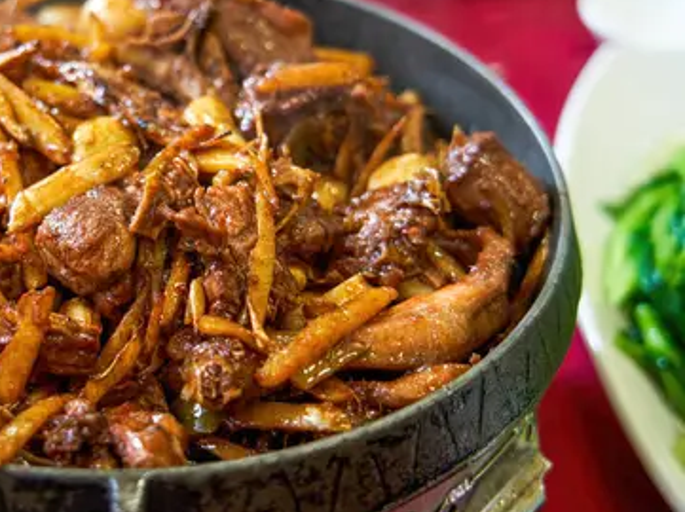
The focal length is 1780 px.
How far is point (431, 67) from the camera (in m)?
0.640
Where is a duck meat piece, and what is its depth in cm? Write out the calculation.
Position in the image: (443, 317)
Edge pixels: (355, 368), (513, 264)
Size in pixels = √((513 - 355)² + (368 - 264)²) = 189 px
True size ≈ 5.7 cm
Depth = focal length · true size / size in pixels = 1780 · 5.7 / 189 = 53.7 cm
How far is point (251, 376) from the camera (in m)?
0.513
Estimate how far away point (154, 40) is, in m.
0.616
